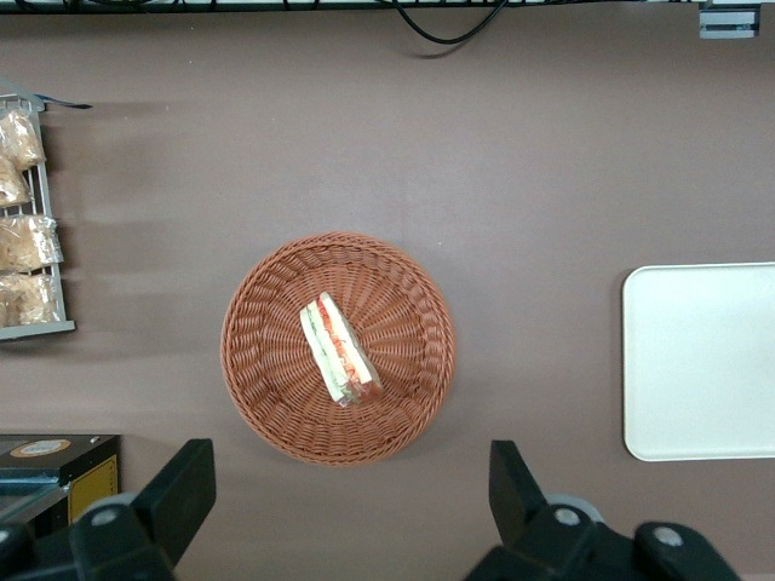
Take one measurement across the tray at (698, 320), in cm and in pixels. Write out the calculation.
Actual size: about 26.2 cm
Opposite edges: (698, 266), (700, 458)
Size in the image = sqrt((700 - 698)^2 + (458 - 266)^2) = 192 px
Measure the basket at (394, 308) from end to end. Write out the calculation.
Actual size: about 29.0 cm
Opposite edges: (337, 233), (337, 465)
Size in the image = 465 - 233 = 232 px
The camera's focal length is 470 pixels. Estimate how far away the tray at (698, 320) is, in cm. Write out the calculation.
Distance = focal length * actual size / size in the image = 470 * 26.2 / 192 = 64.1 cm
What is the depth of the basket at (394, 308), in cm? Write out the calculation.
Distance = focal length * actual size / size in the image = 470 * 29.0 / 232 = 58.8 cm
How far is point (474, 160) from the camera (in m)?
0.630
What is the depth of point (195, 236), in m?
0.636
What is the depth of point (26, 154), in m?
0.601
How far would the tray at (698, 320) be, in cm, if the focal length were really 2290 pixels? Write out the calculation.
Distance = focal length * actual size / size in the image = 2290 * 26.2 / 192 = 312.5 cm
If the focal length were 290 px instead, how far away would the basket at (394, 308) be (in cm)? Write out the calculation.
Distance = focal length * actual size / size in the image = 290 * 29.0 / 232 = 36.2 cm
